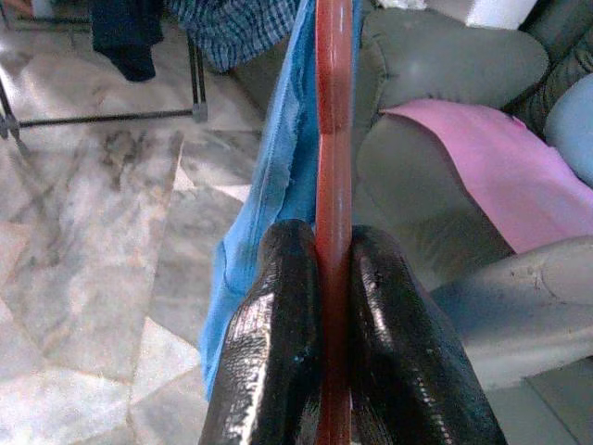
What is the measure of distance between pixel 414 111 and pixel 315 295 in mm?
831

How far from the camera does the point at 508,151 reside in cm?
85.1

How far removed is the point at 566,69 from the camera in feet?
3.232

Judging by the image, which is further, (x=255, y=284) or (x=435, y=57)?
(x=435, y=57)

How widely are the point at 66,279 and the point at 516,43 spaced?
4.159 feet

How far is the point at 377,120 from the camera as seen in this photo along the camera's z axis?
901 mm

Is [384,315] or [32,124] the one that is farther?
[32,124]

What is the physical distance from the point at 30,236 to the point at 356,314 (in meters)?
1.053

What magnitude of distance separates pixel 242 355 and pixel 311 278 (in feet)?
0.062

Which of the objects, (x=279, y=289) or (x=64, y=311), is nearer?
(x=279, y=289)

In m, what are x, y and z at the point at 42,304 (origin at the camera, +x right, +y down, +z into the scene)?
(-0.548, 0.177, 0.790)

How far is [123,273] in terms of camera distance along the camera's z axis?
879 millimetres

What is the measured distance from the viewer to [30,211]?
0.936 meters

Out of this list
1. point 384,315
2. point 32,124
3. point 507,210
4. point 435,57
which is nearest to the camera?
point 384,315

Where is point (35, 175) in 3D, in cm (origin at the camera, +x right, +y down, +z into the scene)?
(-72.6, -12.4, 102.1)

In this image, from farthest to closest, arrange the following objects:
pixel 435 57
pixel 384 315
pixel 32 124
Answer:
pixel 32 124 > pixel 435 57 > pixel 384 315

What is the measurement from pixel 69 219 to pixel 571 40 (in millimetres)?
1394

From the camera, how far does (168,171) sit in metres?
1.155

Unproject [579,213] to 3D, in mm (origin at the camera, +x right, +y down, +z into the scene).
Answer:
(569, -15, 767)

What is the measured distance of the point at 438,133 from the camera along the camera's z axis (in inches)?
30.31

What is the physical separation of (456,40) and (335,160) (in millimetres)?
1017

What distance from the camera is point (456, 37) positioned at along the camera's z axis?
923 mm

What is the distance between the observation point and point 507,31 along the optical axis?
3.312ft
